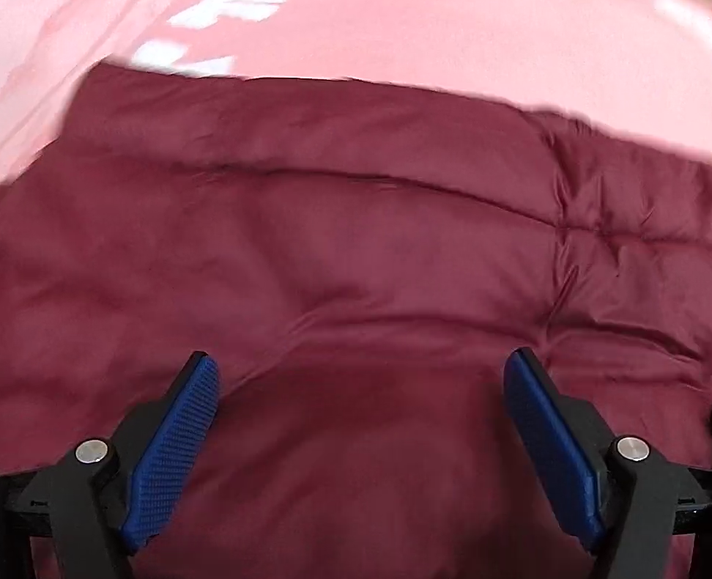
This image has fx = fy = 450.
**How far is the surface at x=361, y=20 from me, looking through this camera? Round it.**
The distance between the lens and the surface at x=361, y=20 is 13 inches.

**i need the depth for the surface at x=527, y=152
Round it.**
The camera depth at the surface at x=527, y=152 is 6 inches.

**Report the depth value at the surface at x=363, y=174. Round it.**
The surface at x=363, y=174 is at a depth of 6 inches.

